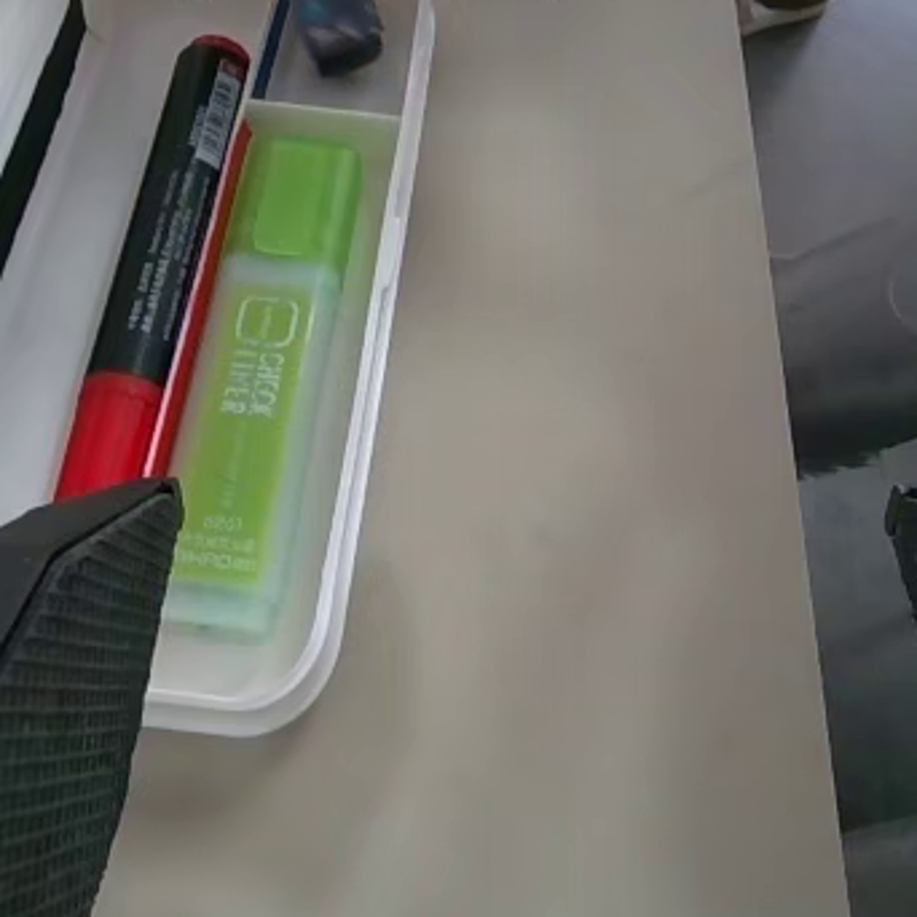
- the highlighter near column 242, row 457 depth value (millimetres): 213
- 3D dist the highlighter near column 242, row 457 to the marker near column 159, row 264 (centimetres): 4.6
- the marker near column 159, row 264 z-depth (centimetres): 22.3
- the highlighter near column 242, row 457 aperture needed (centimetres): 2.6
